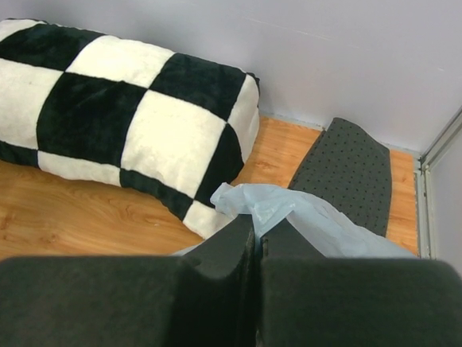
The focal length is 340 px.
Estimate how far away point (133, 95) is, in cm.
58.9
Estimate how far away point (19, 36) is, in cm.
63.6
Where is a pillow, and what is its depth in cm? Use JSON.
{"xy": [92, 106], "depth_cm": 57.4}
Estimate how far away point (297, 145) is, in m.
0.830
